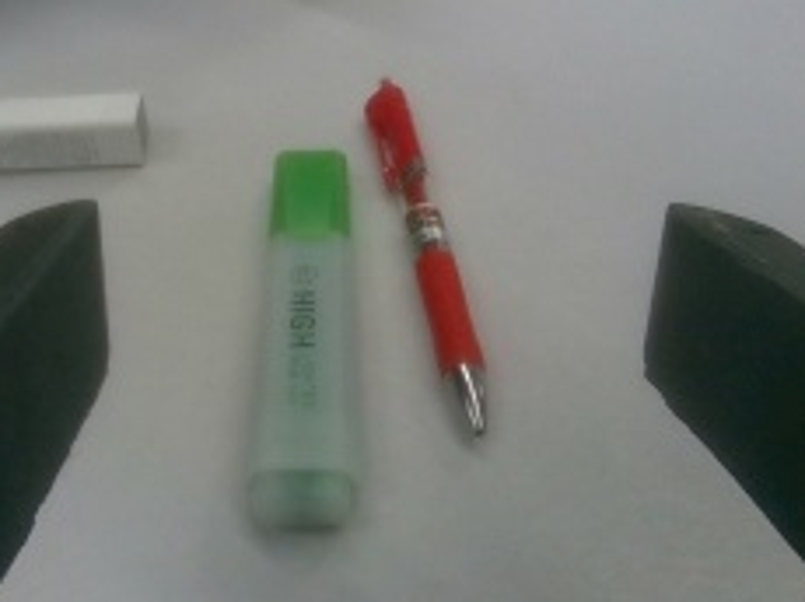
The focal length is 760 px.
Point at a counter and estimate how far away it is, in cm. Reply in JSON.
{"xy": [705, 71], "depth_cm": 29.5}
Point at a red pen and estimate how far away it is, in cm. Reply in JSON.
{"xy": [425, 246], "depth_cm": 21.6}
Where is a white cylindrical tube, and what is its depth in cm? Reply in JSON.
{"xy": [8, 134], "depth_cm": 25.6}
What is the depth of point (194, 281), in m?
0.224
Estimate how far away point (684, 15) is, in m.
0.329
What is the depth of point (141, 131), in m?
0.265
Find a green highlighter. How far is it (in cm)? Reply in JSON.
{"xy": [306, 334], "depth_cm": 18.9}
